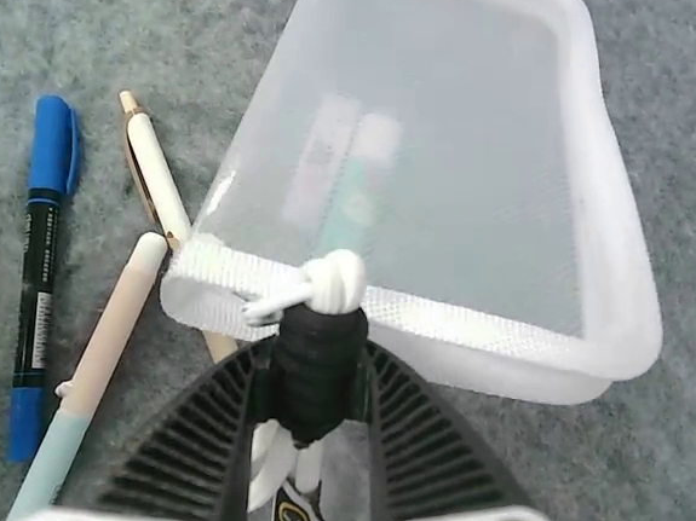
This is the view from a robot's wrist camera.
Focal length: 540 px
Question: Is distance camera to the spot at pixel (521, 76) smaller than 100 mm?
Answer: no

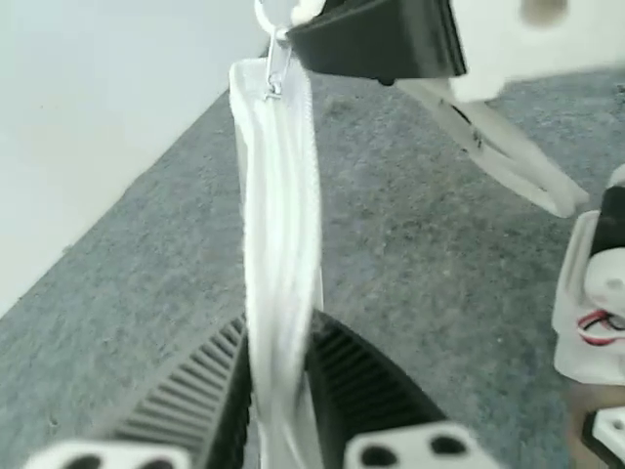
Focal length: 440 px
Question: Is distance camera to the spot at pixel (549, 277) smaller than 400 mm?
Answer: yes

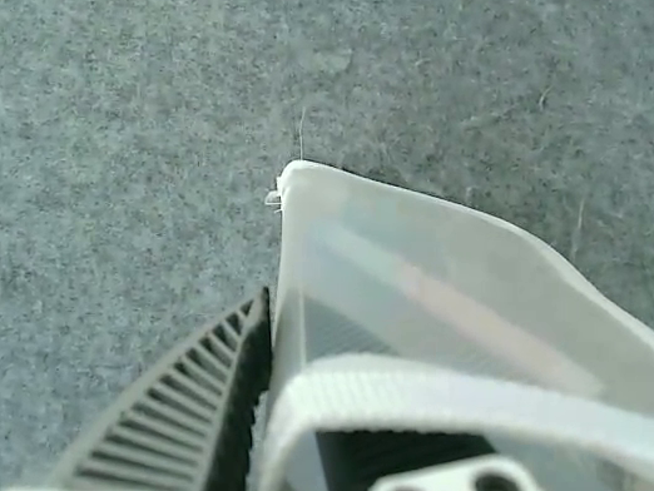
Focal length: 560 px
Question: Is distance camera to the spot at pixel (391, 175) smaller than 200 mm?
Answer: no

